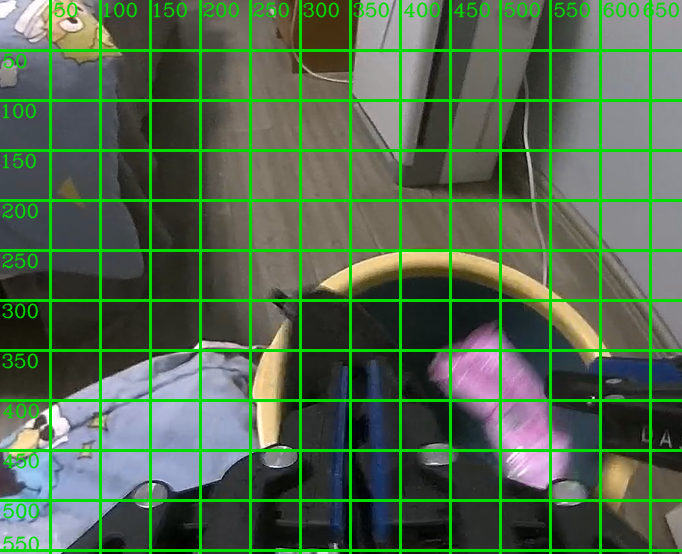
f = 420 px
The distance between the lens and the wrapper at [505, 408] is 8in.
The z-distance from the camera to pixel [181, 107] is 40in.
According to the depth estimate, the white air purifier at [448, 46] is 24in from the camera.
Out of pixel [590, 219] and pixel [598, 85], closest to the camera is pixel [598, 85].
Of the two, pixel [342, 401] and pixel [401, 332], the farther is pixel [401, 332].
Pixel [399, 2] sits 26in from the camera.
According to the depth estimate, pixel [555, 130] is 28in from the camera.
